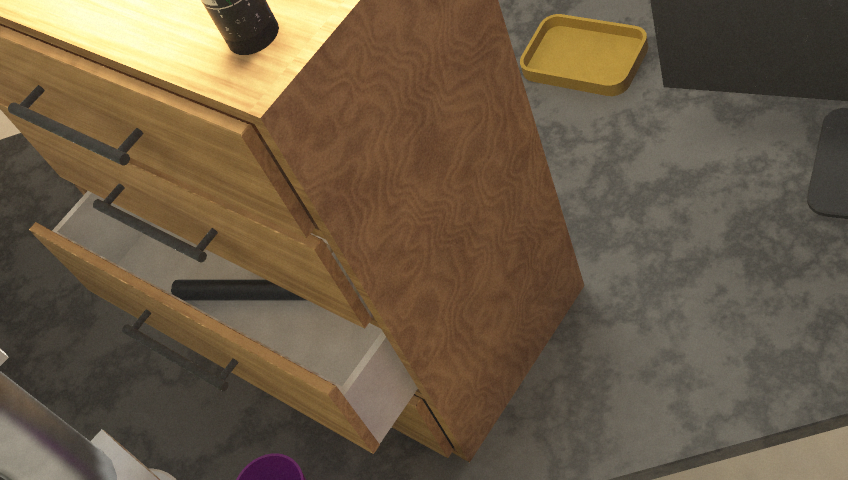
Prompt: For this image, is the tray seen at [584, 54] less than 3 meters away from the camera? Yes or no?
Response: Yes.

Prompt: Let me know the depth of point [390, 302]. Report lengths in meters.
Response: 1.01

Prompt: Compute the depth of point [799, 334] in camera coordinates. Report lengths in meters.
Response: 1.24

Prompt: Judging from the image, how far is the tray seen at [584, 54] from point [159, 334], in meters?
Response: 0.73

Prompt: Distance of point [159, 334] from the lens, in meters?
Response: 1.51

